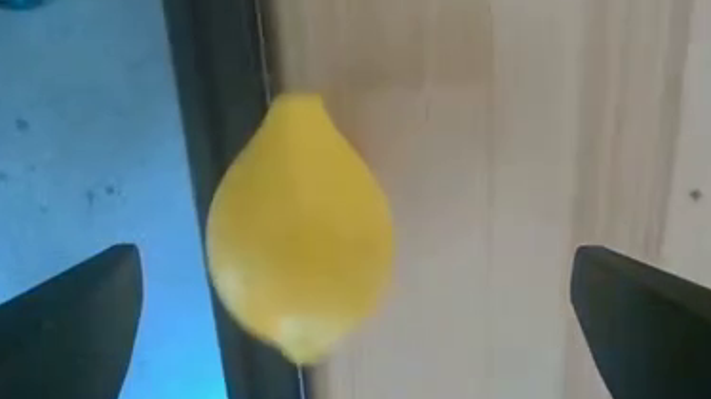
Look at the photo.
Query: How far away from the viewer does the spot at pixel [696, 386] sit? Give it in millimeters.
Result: 79
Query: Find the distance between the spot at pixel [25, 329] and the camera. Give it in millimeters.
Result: 69
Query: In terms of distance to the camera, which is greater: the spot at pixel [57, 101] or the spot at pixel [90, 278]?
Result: spot at pixel [57, 101]
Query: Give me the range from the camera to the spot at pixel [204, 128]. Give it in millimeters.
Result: 152
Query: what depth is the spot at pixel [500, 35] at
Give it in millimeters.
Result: 144
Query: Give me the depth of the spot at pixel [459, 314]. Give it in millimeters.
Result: 173
